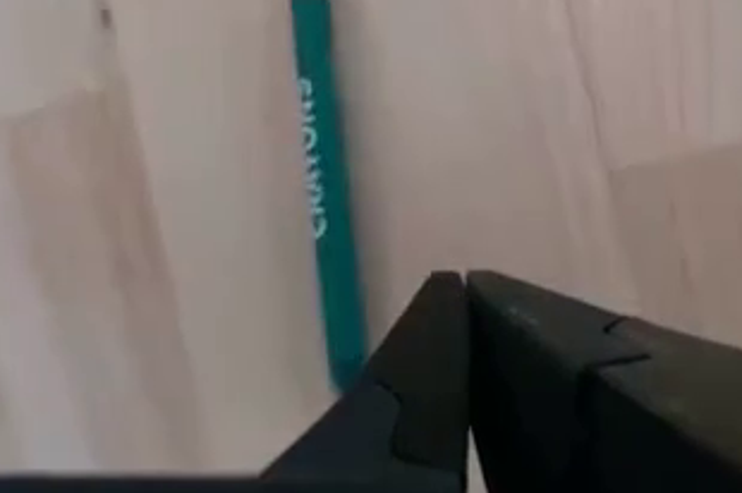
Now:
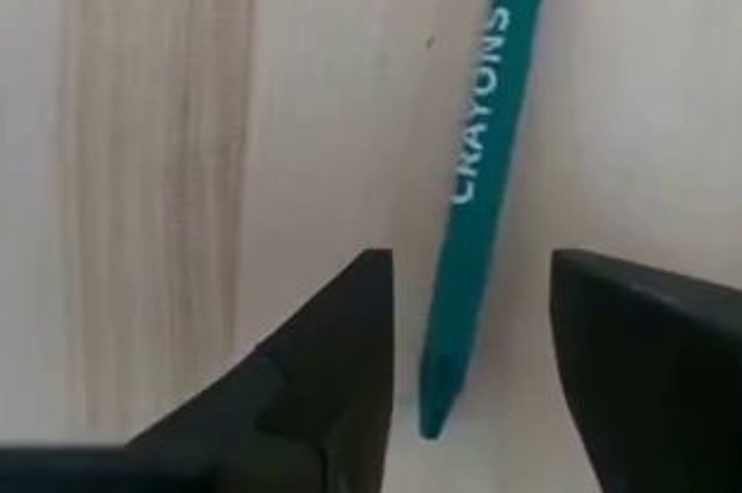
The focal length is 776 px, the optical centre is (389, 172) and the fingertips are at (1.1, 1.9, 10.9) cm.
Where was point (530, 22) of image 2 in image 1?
[328, 82]
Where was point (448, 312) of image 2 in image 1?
[339, 321]
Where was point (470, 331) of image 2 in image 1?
[360, 332]
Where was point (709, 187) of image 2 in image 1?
[511, 162]
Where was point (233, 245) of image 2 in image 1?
[173, 312]
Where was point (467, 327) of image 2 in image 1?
[358, 329]
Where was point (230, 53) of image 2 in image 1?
[129, 170]
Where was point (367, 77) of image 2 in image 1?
[226, 157]
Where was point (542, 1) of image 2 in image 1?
[332, 63]
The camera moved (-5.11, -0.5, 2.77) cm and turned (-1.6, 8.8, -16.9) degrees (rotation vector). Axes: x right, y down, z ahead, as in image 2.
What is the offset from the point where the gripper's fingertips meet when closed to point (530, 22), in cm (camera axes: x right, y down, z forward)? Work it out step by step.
Same point in image 1: (328, 82)
Lens distortion: small
Corrected for the turn = (328, 82) rotated by (1.6, -8.8, 16.9) degrees = (240, 26)
Shift in x = 240 − 530 = -290 px
Pixels from centre = 240 − 389 = -149 px
Depth = (focal length × move right − pixels from centre × move ahead) / shift = (776 × (-5.11) − (-149) × 2.77) / (-290) = (-3965.36 − (-412.73)) / (-290) = -3552.63 / (-290) = 12.3 cm
Right of the camera = (x − centre x) × depth / focal length = (530 − 389) × 12.3 / 776 = 2.2 cm
Down from the camera = (y − centre y) × depth / focal length = (22 − 172) × 12.3 / 776 = -2.4 cm
From the fingertips = (right, down, depth) − fingertips = (2.2, -2.4, 12.3) − (1.1, 1.9, 10.9) = (1.1, -4.3, 1.4) cm
Is that point where the fingertips would close? no
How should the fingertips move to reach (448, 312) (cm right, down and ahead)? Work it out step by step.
Same point in image 1: (339, 321)
Lens distortion: small
Corrected for the turn = (339, 321) rotated by (1.6, -8.8, 16.9) degrees = (180, 263)
Shift in x = 180 − 448 = -268 px
Pixels from centre = 180 − 389 = -209 px
Depth = (focal length × move right − pixels from centre × move ahead) / shift = (776 × (-5.11) − (-209) × 2.77) / (-268) = (-3965.36 − (-578.93)) / (-268) = -3386.43 / (-268) = 12.6 cm
Right of the camera = (x − centre x) × depth / focal length = (448 − 389) × 12.6 / 776 = 1.0 cm
Down from the camera = (y − centre y) × depth / focal length = (312 − 172) × 12.6 / 776 = 2.3 cm
From the fingertips = (right, down, depth) − fingertips = (1.0, 2.3, 12.6) − (1.1, 1.9, 10.9) = (-0.1, 0.4, 1.7) cm
Is that point where the fingertips would close? maybe
